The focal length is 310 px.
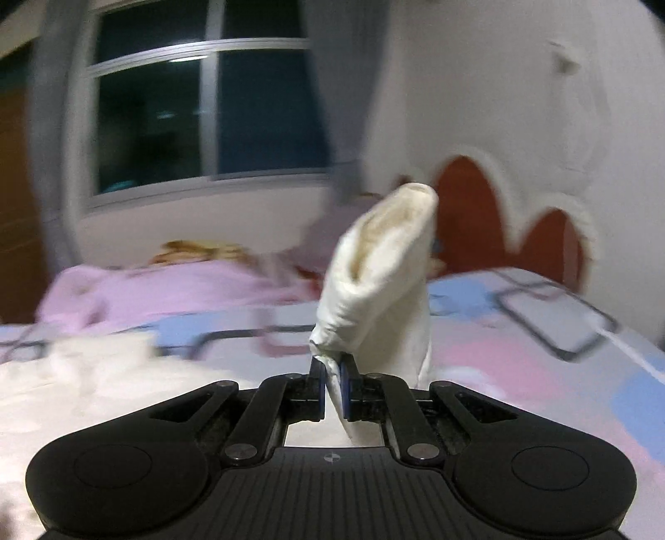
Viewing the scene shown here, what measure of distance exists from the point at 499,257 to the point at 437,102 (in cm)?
94.3

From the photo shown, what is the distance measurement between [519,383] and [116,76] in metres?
2.367

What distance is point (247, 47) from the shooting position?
1445 mm

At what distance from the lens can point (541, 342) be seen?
45.2 cm

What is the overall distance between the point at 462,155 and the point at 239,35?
5.007 feet

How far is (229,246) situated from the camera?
1.584 meters

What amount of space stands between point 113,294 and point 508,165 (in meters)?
1.442

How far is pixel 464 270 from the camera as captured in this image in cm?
135.3

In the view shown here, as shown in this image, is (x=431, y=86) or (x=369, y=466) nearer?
(x=369, y=466)

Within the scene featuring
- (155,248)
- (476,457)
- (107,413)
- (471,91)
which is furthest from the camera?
(155,248)

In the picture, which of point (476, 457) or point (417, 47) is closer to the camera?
point (476, 457)

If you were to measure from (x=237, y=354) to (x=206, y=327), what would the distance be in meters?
0.108

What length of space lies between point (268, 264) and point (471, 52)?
1.538 m

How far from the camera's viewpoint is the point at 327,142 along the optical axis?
71.91 inches

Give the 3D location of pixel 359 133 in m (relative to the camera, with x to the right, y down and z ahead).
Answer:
(0.155, -0.944, 1.754)

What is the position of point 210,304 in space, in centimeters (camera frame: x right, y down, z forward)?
(-30.0, 4.3, 71.3)

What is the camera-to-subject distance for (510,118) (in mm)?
979

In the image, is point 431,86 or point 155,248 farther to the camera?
point 155,248

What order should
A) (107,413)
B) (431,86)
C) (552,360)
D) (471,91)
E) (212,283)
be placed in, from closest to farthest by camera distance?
(107,413), (552,360), (212,283), (471,91), (431,86)

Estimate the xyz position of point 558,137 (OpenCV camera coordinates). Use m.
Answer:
(0.786, -0.523, 0.784)

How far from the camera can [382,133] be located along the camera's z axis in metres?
1.813

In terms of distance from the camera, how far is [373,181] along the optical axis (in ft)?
6.268

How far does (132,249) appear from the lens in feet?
5.427
